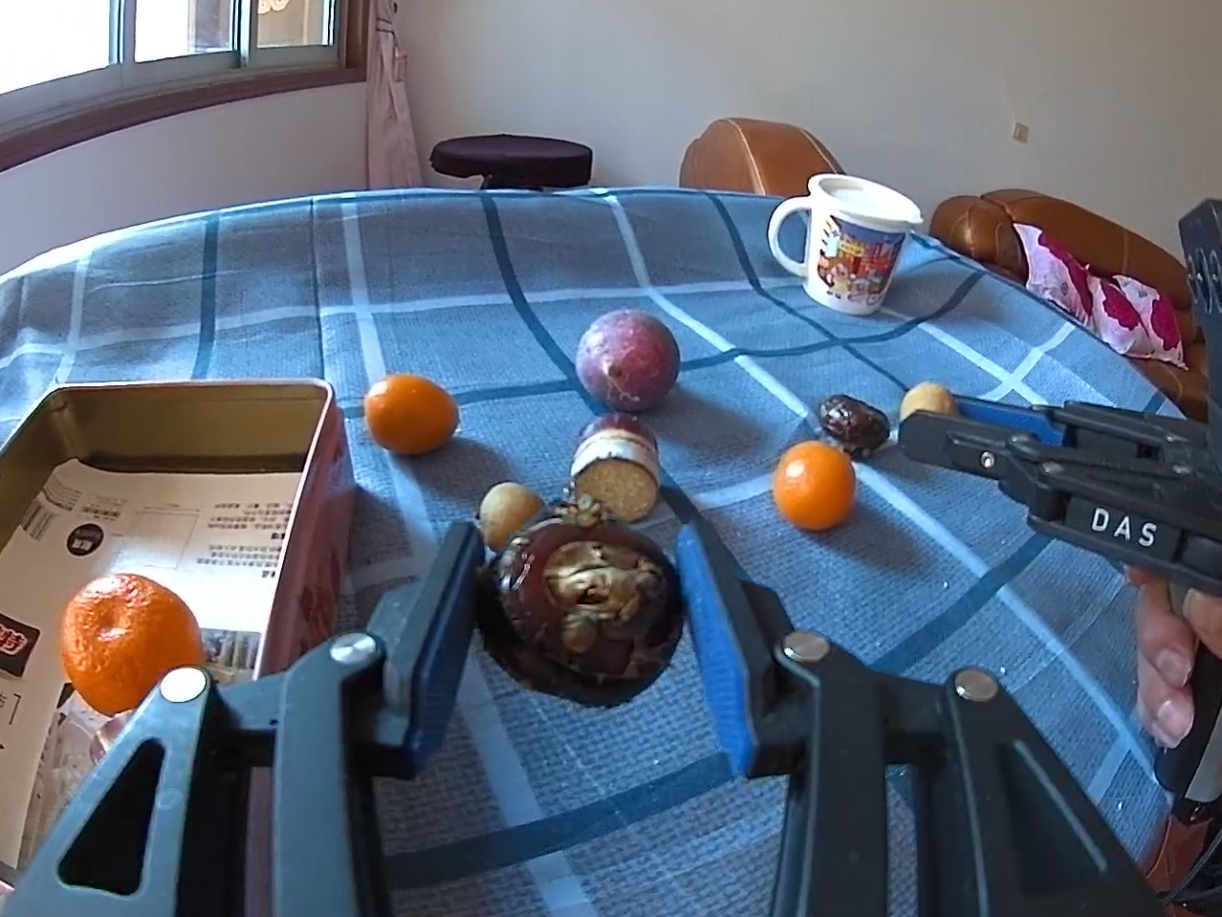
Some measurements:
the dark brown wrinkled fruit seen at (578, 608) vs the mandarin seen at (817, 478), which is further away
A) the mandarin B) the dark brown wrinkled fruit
A

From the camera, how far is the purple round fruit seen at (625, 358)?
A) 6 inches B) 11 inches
B

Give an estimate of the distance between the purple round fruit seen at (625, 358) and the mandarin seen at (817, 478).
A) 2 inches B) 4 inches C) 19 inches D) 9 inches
B

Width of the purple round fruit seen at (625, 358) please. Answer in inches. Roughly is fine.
2 inches

